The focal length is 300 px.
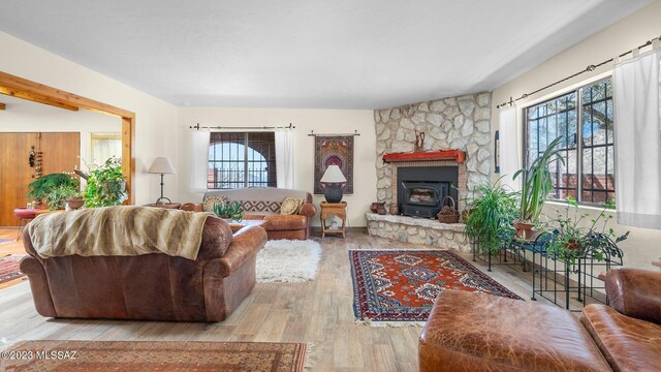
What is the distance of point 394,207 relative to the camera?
5.67 m

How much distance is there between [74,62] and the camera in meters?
3.67

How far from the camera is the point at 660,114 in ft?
7.18

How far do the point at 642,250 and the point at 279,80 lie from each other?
4.25 meters

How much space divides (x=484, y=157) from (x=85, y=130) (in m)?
7.48

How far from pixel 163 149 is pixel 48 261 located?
3.79m

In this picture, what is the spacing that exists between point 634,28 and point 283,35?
302 centimetres

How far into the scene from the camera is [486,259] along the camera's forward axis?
4.12 m

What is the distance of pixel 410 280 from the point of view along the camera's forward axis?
3152 mm

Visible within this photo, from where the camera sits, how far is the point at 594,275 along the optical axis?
291cm

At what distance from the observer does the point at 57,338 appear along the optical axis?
201cm

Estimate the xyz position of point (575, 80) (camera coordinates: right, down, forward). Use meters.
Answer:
(2.54, -1.10, 3.09)

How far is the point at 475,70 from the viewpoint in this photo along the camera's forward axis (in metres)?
3.86

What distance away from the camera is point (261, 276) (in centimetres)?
324

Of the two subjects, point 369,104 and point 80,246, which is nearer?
point 80,246

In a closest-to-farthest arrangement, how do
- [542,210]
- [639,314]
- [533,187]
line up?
[639,314] < [533,187] < [542,210]

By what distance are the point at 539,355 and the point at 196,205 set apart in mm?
5337

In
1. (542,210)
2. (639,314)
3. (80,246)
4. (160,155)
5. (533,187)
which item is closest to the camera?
(639,314)

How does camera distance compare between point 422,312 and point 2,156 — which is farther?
point 2,156

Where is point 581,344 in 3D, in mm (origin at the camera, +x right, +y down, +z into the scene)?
(999, 630, 1185)

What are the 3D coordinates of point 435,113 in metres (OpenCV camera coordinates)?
(1.86, -1.29, 5.29)

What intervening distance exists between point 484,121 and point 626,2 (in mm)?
2423

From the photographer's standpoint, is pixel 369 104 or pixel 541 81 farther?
pixel 369 104
